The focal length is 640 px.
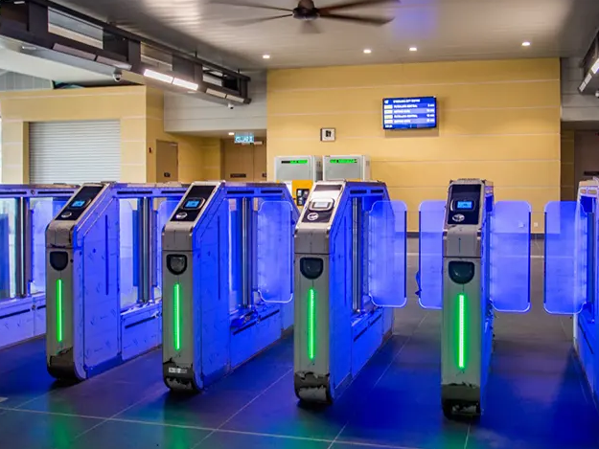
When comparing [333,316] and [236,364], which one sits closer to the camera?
[333,316]

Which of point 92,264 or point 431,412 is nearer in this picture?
point 431,412

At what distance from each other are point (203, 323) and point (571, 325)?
350cm

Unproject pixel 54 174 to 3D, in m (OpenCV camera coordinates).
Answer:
(-5.22, -1.08, 14.06)

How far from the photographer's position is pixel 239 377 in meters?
4.54

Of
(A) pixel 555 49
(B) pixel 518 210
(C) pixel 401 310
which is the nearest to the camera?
(C) pixel 401 310

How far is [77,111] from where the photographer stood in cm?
1357

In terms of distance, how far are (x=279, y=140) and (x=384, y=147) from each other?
6.98 ft

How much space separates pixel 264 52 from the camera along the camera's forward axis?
10803mm

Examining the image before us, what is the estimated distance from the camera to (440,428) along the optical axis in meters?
3.45

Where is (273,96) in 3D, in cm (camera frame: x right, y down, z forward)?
(-50, -253, 1253)

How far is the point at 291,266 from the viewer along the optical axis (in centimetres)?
552

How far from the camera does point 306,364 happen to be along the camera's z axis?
389cm

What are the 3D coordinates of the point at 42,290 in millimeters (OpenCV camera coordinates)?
(-2471, 635, 6403)

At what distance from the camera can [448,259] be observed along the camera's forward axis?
3.55 m

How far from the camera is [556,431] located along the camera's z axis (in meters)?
3.34

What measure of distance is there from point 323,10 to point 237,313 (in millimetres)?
3396

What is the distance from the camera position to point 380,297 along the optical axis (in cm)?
504

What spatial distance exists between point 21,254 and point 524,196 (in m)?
8.40

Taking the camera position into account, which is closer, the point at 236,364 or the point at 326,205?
the point at 326,205

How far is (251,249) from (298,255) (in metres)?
1.74

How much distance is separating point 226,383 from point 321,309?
102 cm

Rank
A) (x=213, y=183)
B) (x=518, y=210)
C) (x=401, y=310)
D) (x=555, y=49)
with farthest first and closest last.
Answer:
(x=518, y=210) > (x=555, y=49) > (x=401, y=310) > (x=213, y=183)
